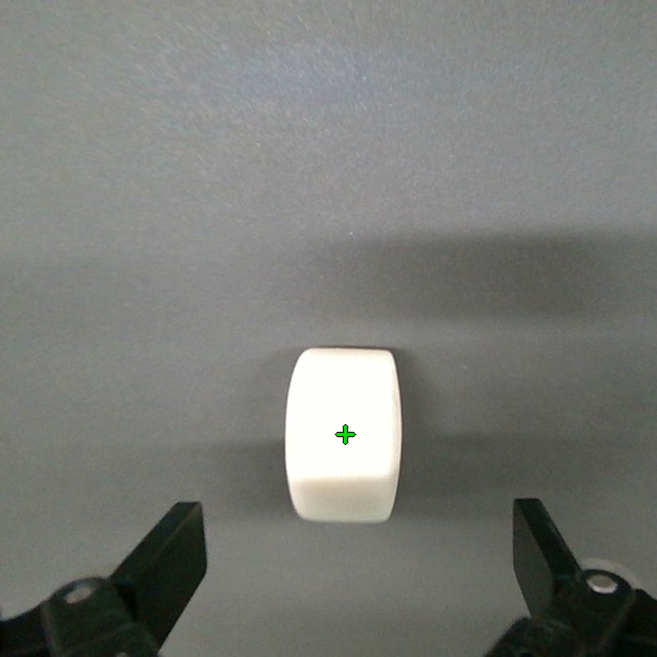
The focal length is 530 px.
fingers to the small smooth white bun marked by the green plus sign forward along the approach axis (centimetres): 0.6
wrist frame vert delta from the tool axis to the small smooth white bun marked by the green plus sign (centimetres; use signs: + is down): -3.0
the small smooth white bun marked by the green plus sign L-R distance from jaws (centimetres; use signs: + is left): +0.5
